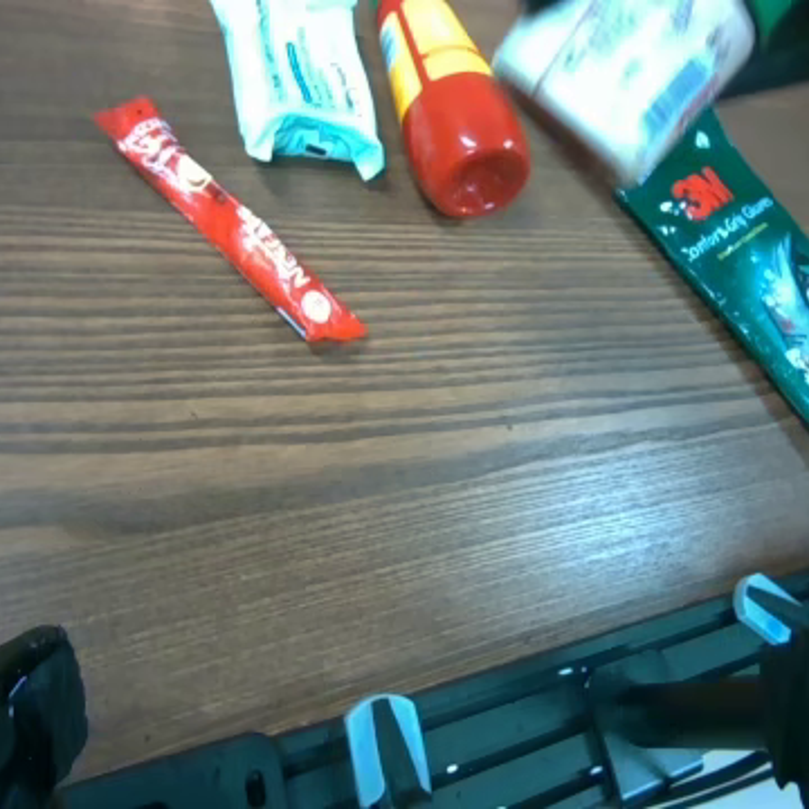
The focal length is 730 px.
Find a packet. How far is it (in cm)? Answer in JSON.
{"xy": [300, 77], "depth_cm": 35.7}
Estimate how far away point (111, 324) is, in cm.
30.6
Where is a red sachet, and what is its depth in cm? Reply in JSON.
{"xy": [239, 234], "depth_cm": 33.0}
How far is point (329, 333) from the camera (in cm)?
33.0
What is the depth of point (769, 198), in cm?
49.7
